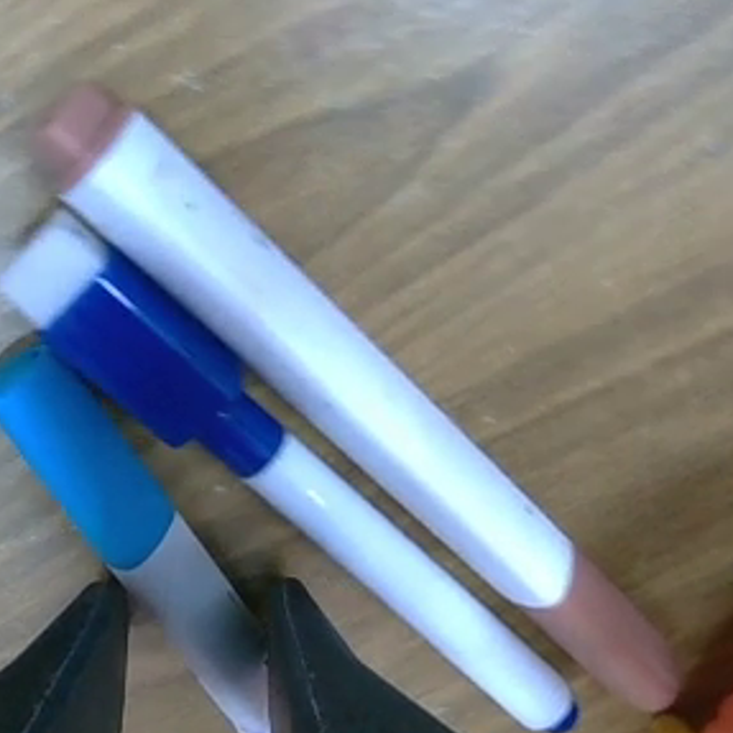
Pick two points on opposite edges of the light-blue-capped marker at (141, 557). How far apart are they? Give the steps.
Real size: about 1.1 cm
Opposite edges: (118, 575), (185, 525)
Size in pixels = sqrt((185 - 118)^2 + (575 - 525)^2) = 84 px
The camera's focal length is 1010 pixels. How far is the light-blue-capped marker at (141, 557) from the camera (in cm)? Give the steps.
Depth = focal length * real size / size in pixels = 1010 * 1.1 / 84 = 13.2 cm
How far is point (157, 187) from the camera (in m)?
0.111
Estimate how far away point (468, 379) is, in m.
0.136
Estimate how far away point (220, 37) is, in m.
0.113
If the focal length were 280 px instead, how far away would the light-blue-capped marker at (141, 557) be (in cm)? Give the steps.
Depth = focal length * real size / size in pixels = 280 * 1.1 / 84 = 3.7 cm
